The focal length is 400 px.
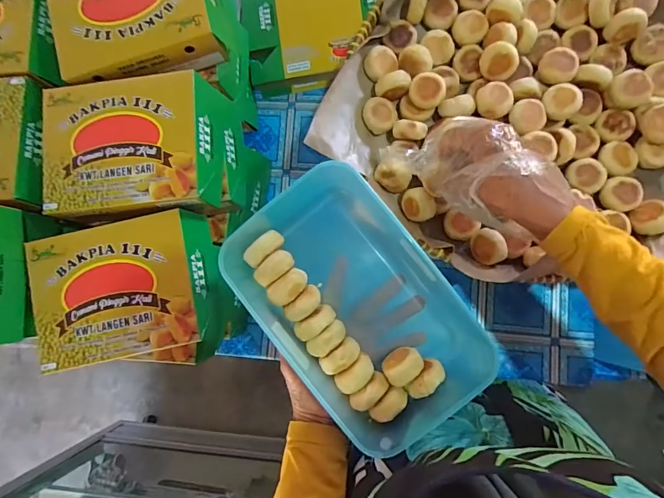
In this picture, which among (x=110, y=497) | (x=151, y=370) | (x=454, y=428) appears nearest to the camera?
(x=454, y=428)

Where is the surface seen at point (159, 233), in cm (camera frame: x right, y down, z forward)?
(-15.9, -1.4, 37.0)

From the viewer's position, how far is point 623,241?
310 mm

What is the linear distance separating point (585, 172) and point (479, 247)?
14.6 centimetres

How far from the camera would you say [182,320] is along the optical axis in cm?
36.6

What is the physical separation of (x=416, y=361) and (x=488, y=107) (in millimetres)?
297

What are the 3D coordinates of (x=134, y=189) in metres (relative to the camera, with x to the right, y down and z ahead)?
(-0.183, -0.055, 0.371)

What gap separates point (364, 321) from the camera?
16.45 inches

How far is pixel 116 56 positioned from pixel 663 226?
58.2 centimetres

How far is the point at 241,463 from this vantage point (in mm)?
1108

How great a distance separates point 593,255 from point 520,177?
0.273 ft

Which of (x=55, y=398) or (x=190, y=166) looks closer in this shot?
(x=190, y=166)

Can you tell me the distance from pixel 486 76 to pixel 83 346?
1.674ft

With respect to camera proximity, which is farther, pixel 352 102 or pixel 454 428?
pixel 352 102

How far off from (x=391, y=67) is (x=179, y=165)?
27.5cm

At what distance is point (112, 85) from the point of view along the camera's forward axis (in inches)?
15.23

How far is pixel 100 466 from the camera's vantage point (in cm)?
106.6

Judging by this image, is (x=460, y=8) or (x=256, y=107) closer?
(x=460, y=8)

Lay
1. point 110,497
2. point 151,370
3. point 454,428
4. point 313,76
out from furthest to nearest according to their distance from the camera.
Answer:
point 151,370
point 110,497
point 313,76
point 454,428

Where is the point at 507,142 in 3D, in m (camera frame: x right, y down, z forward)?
(0.154, -0.093, 0.352)

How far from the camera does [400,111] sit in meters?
0.483

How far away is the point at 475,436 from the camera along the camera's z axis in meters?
0.342

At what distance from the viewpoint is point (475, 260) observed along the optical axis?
1.484ft
